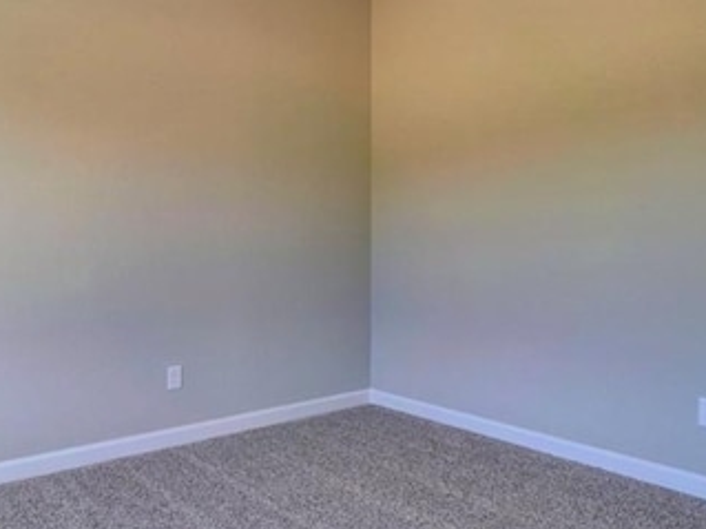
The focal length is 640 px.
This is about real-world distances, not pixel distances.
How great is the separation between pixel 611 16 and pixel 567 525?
222 centimetres

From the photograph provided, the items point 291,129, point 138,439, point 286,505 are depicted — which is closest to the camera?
point 286,505

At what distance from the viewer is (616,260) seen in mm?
3204

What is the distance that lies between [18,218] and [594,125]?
106 inches

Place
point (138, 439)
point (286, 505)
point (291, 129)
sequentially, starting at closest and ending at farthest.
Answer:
point (286, 505)
point (138, 439)
point (291, 129)

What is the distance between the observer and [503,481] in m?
3.03

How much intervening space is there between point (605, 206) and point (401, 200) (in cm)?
122

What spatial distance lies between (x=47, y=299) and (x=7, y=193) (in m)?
0.51

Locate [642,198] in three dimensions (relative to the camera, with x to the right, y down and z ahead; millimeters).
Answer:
(1258, -303, 3108)

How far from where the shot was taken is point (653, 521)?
106 inches

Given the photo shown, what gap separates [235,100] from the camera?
3493mm

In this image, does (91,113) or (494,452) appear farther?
(494,452)

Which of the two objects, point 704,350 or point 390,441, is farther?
point 390,441

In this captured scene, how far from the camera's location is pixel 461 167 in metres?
3.76

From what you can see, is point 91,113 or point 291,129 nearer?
point 91,113

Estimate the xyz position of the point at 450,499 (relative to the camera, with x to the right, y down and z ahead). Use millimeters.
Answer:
(375, 964, 2790)

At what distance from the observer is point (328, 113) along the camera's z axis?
3981 millimetres

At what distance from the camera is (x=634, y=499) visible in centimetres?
291

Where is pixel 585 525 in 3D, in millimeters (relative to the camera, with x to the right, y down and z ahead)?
(841, 974, 2621)

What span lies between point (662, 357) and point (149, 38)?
9.20 ft

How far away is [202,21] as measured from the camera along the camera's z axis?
3.31 metres

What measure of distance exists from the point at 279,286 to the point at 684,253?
1.98 m

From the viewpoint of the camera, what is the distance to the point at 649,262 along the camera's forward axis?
3.10 meters
